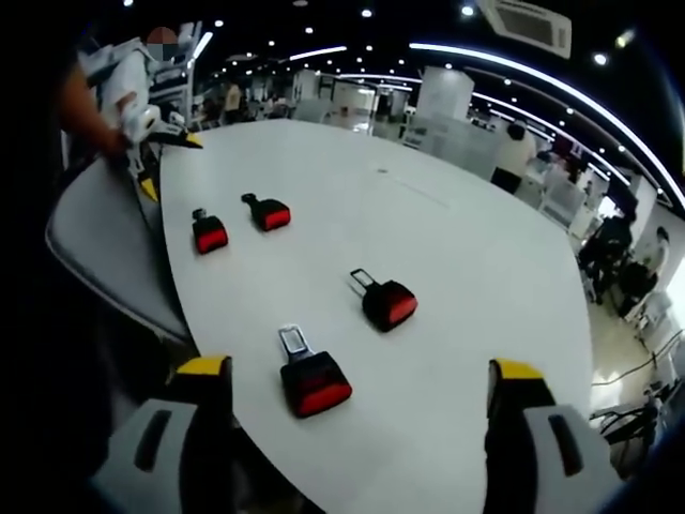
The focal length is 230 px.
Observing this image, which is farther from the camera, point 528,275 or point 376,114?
point 376,114

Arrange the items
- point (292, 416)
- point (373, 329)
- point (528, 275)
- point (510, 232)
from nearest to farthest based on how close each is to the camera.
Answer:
point (292, 416)
point (373, 329)
point (528, 275)
point (510, 232)

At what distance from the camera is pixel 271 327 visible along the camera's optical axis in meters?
0.223

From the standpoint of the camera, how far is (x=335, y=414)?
165mm

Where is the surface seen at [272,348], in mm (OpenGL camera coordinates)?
(-78, -87, -204)

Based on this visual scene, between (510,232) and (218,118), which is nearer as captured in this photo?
(510,232)

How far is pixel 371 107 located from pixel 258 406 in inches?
257.41

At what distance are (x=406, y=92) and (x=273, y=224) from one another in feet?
21.162

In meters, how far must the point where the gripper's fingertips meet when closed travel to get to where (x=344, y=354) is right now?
0.093

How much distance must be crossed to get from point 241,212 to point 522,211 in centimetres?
97.7

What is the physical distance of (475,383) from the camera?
0.195m

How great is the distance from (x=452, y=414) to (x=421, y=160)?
40.14 inches

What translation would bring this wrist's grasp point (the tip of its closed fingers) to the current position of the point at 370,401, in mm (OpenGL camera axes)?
(15, -66, -53)

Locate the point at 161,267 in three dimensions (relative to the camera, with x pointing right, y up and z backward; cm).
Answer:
(-30.1, -0.9, -26.6)

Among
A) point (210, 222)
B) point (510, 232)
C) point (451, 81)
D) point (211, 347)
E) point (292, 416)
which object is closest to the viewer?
point (292, 416)

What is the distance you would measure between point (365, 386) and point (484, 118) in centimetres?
650.6

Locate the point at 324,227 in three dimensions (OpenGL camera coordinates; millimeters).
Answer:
(-44, 57, -381)

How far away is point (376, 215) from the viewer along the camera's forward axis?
17.31 inches

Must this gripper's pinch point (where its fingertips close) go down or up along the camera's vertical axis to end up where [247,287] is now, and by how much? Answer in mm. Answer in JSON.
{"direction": "up", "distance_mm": 29}

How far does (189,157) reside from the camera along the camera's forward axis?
68.2cm

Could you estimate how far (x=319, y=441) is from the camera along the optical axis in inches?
5.63

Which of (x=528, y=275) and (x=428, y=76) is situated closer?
(x=528, y=275)

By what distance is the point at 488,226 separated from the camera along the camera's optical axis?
507 millimetres

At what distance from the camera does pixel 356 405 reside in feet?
0.572

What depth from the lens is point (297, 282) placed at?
27.7 centimetres

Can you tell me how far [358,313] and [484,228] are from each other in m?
0.426

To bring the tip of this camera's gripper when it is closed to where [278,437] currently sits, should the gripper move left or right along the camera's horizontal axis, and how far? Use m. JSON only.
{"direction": "left", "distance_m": 0.064}
